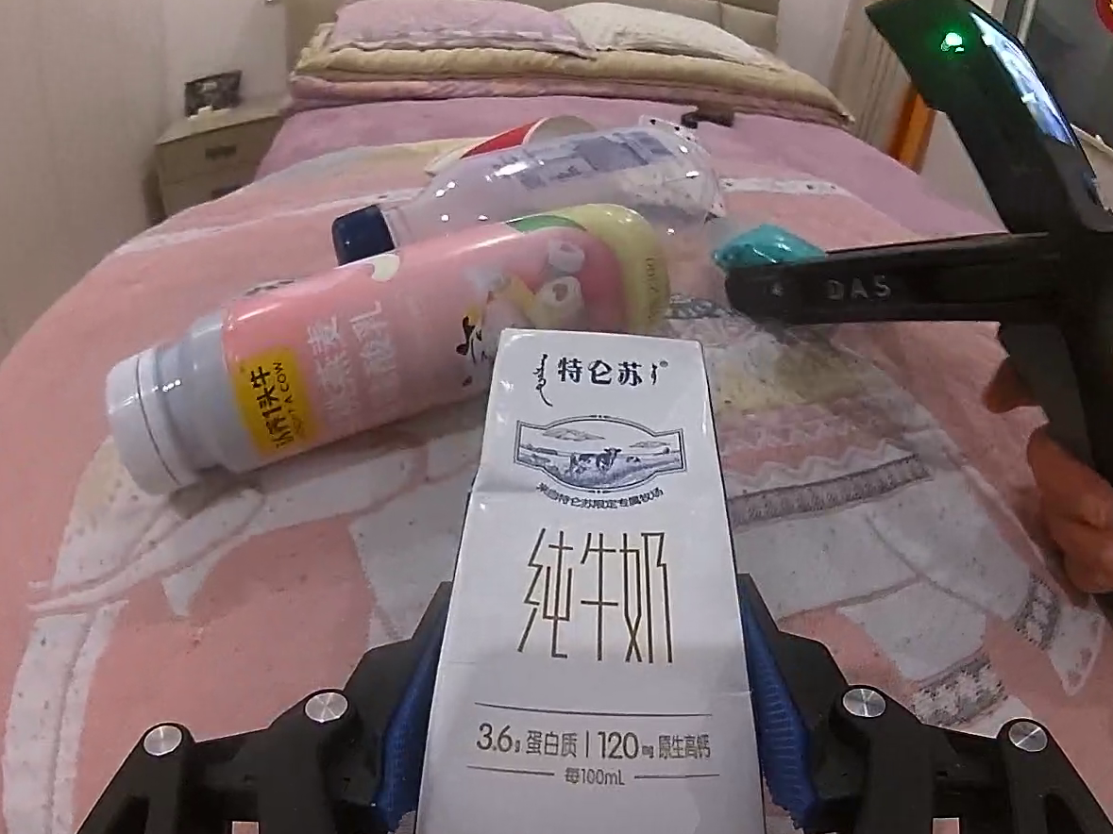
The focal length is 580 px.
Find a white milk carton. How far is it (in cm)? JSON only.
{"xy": [590, 747], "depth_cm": 8.2}
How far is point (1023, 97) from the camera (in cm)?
9.6
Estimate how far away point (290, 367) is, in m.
0.13
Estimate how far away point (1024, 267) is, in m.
0.11
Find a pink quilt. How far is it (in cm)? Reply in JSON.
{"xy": [165, 615], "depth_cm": 11.9}
